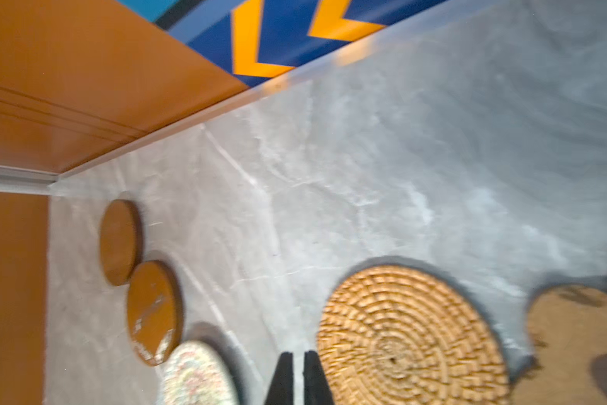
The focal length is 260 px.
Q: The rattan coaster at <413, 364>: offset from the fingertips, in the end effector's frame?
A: right 0.065 m; down 0.052 m; forward 0.036 m
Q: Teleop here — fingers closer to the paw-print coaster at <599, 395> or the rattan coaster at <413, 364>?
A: the rattan coaster
